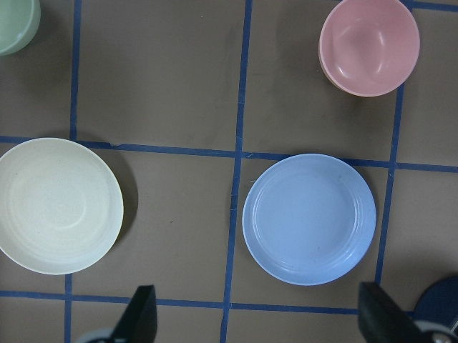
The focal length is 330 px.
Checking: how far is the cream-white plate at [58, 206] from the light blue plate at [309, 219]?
Around 38.0 centimetres.

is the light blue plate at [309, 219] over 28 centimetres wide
No.

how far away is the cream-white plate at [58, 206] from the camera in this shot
Around 49.5 centimetres.

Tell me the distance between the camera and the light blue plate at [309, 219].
Around 51.5 centimetres.

